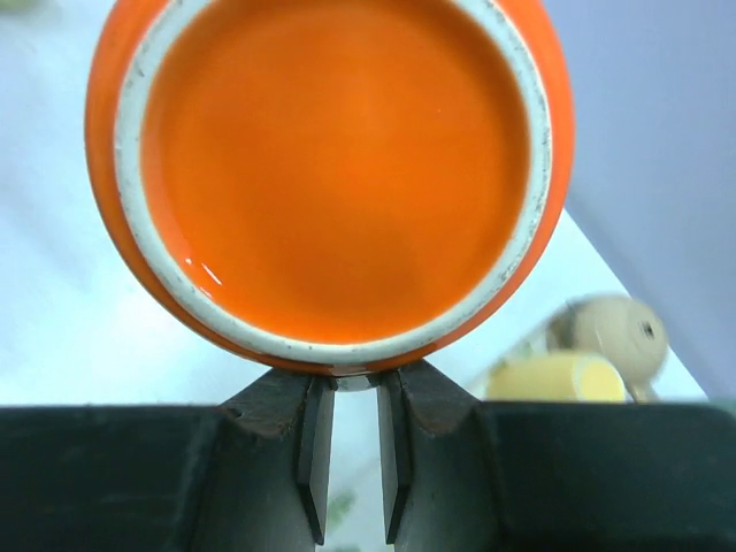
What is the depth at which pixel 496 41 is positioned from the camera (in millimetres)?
67

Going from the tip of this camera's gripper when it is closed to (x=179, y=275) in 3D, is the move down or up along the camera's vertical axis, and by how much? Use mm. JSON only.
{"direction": "up", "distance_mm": 19}

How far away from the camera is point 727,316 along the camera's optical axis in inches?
20.36

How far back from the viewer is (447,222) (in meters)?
0.077

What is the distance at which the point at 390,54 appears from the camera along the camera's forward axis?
6.7cm

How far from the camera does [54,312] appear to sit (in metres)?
0.338

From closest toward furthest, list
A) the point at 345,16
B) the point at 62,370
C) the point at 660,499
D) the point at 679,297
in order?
the point at 660,499, the point at 345,16, the point at 62,370, the point at 679,297

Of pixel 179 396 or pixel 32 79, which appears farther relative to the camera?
pixel 32 79

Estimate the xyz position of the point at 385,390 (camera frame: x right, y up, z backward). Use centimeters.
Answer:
(0.4, -2.4, -9.4)

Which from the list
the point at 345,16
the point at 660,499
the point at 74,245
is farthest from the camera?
the point at 74,245

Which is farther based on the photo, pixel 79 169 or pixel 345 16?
pixel 79 169

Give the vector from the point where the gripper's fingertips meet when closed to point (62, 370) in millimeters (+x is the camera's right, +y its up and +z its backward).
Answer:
(-219, -52, -178)

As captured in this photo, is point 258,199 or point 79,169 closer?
point 258,199

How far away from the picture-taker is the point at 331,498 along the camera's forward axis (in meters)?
0.363

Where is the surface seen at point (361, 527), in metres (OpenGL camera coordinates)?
(-0.003, -0.204, -0.363)

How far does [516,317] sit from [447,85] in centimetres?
45.9

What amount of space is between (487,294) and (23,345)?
366mm

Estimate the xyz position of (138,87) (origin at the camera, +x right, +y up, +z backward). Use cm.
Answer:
(-3.2, 2.6, -6.4)

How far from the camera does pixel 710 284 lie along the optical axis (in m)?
0.513

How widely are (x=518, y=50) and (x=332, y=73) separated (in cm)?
2.8

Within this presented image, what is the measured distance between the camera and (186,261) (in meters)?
0.078

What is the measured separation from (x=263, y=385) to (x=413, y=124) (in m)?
0.057

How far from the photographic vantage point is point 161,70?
64mm

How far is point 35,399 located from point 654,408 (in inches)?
15.30

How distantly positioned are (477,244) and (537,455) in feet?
0.166

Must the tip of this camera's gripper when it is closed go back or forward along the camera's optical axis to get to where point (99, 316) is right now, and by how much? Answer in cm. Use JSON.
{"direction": "forward", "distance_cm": 19.9}

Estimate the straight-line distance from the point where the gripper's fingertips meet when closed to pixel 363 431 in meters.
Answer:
0.271
